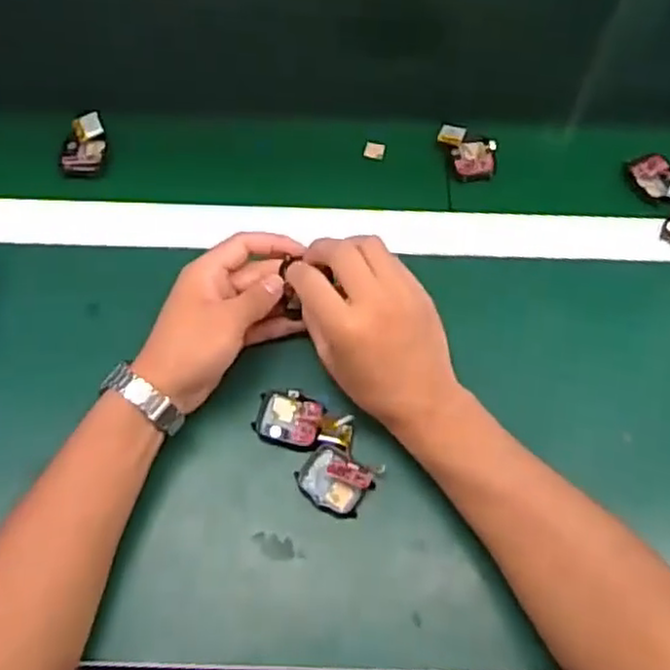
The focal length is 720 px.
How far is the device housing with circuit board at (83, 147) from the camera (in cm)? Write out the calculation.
Opposite edges: (87, 112), (87, 177)
Physical span ~ 5.4 cm
Apparent span = 177 - 112 = 65 px
Distance = focal length * physical span / apparent span = 720 * 5.4 / 65 = 59.8 cm
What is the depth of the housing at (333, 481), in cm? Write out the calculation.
Opposite edges: (303, 464), (364, 496)
Physical span ~ 4.6 cm
Apparent span = sqrt((364 - 303)**2 + (496 - 464)**2) = 69 px
Distance = focal length * physical span / apparent span = 720 * 4.6 / 69 = 48.0 cm
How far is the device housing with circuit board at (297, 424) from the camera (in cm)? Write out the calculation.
Opposite edges: (258, 409), (353, 435)
Physical span ~ 6.7 cm
Apparent span = sqrt((353 - 258)**2 + (435 - 409)**2) = 98 px
Distance = focal length * physical span / apparent span = 720 * 6.7 / 98 = 49.2 cm
